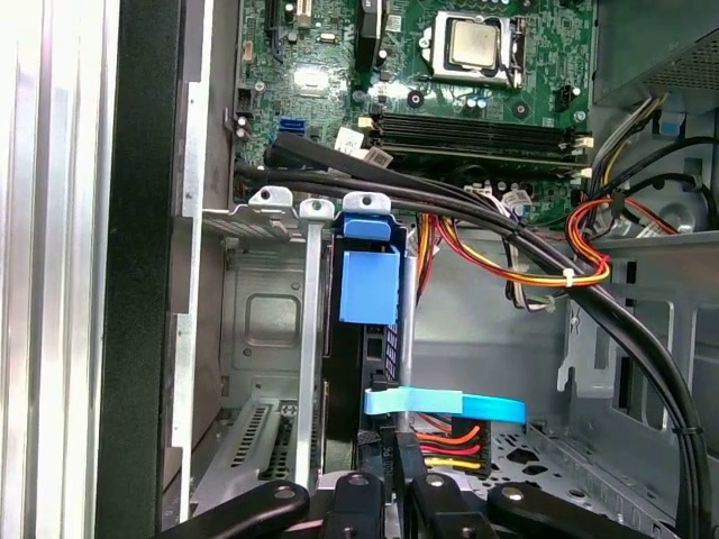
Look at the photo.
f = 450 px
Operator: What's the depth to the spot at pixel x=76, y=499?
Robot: about 12.0 in
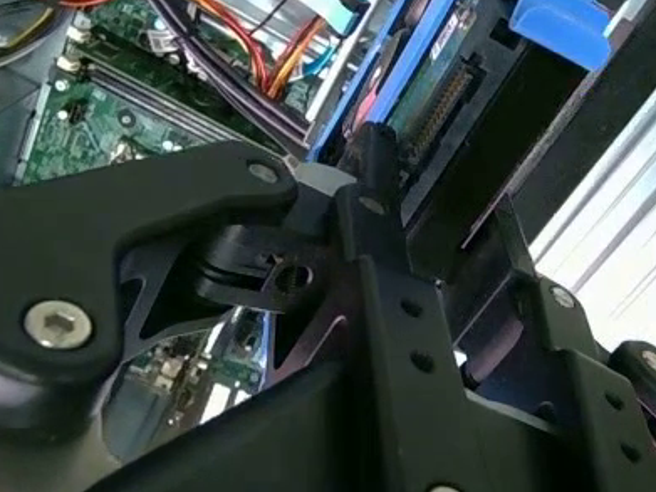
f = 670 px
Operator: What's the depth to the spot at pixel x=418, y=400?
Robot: about 3.0 in
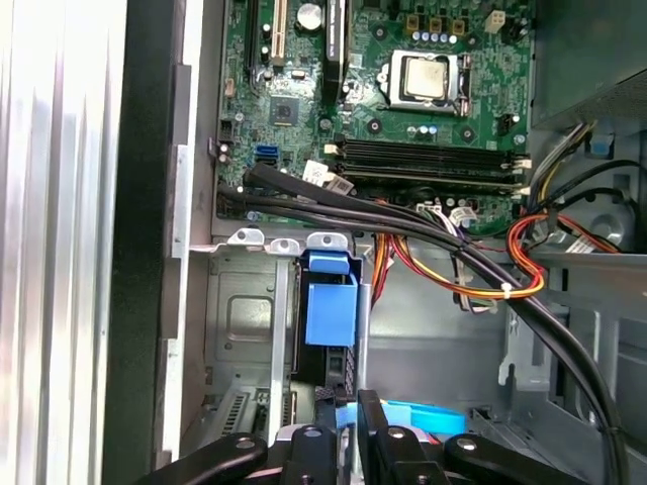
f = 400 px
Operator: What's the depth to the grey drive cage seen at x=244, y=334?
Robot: about 12.5 in
